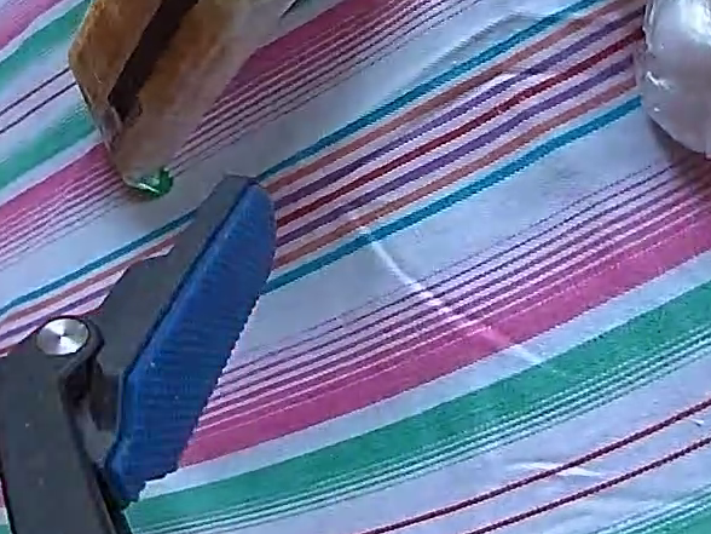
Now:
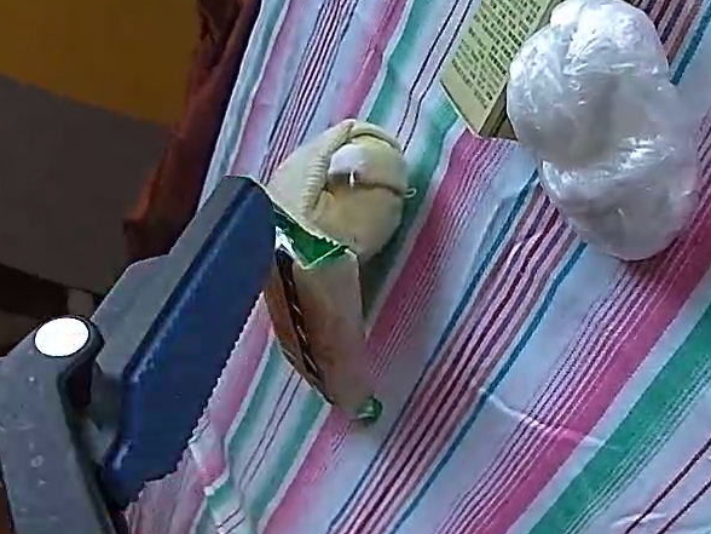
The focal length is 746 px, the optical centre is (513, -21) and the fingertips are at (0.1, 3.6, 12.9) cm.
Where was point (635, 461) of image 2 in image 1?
[583, 398]
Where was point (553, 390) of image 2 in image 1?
[486, 271]
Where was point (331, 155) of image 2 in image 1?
out of view
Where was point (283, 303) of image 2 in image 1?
out of view
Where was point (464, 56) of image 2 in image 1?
out of view
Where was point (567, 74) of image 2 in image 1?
out of view
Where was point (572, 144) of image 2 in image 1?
out of view
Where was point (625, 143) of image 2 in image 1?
out of view
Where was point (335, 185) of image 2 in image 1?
out of view
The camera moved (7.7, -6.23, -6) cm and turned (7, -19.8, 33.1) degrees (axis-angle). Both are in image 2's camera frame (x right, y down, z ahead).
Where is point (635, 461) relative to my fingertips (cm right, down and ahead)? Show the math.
In image 1: (583, 398)
Lens distortion: large, but it mostly cancels out here
Without the rotation = (583, 398) rotated by (-7, 19.8, -33.1) degrees = (1187, 387)
Shift in x = 1187 - 635 = 552 px
Pixels from centre = 1187 - 513 = 674 px
Depth = (focal length * move right - pixels from centre * move ahead) / shift = (746 * 7.7 - 674 * (-6)) / 552 = (5744.2 - (-4044)) / 552 = 9788.2 / 552 = 17.7 cm
Right of the camera: about 3.4 cm
Down from the camera: about 13.6 cm
Offset = (right, down, depth) - fingertips = (3.4, 13.6, 17.7) - (0.1, 3.6, 12.9) = (3.3, 10.0, 4.8) cm
If I closed now, would that point be between the fingertips? no
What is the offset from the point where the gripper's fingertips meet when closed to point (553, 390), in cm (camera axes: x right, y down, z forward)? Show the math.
In image 1: (486, 271)
Lens distortion: large, but it mostly cancels out here
Without the rotation = (486, 271) rotated by (-7, 19.8, -33.1) degrees = (967, 292)
Shift in x = 967 - 553 = 414 px
Pixels from centre = 967 - 513 = 454 px
Depth = (focal length * move right - pixels from centre * move ahead) / shift = (746 * 7.7 - 454 * (-6)) / 414 = (5744.2 - (-2724)) / 414 = 8468.2 / 414 = 20.5 cm
Right of the camera: about 1.2 cm
Down from the camera: about 12.7 cm
Offset = (right, down, depth) - fingertips = (1.2, 12.7, 20.5) - (0.1, 3.6, 12.9) = (1.1, 9.1, 7.6) cm
If I closed now, would that point be between the fingertips? no
